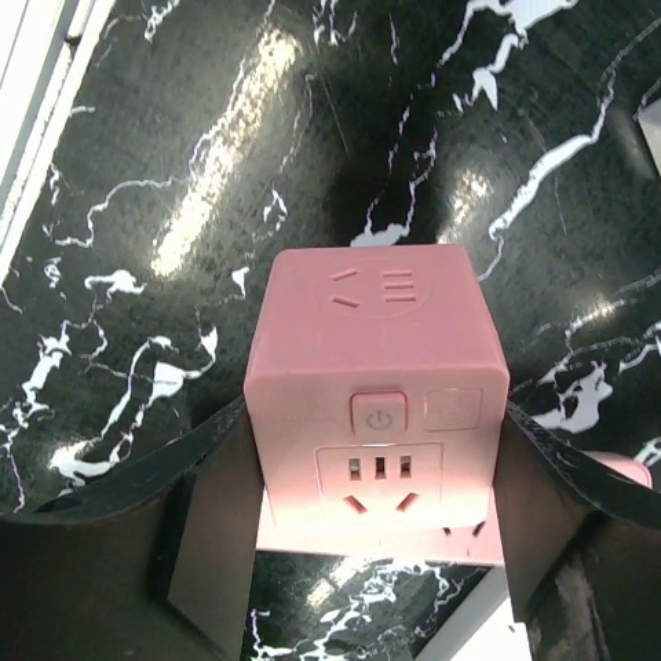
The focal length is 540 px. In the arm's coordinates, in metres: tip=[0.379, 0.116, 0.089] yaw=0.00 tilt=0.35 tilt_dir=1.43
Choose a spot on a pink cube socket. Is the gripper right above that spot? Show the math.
Pink cube socket: pixel (376, 386)
Where the gripper would land: (384, 405)
Gap right in the picture ≈ -0.002 m
Gap up in the picture ≈ 0.023 m
Picture right, in the arm's axes = (cos(yaw), sin(yaw)) = (cos(0.00), sin(0.00)) = (1.000, 0.000)
Picture up, in the arm's axes = (-sin(yaw), cos(yaw)) = (0.000, 1.000)
Move = gap right × picture right + gap up × picture up = -0.002 × (1.000, 0.000) + 0.023 × (0.000, 1.000) = (-0.002, 0.023) m
Target = tip + move = (0.379, 0.116) + (-0.002, 0.023) = (0.377, 0.139) m
Distance to move = √((-0.002)² + 0.023²) = 0.023 m
Lined up (within 0.02 m)? 0.023 ≥ 0.02, so no
